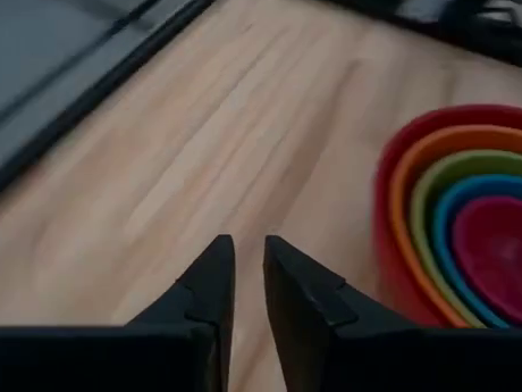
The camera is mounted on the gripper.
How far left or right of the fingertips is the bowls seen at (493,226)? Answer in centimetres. 23 centimetres right.
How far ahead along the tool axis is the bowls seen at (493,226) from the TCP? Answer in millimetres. 201 millimetres.
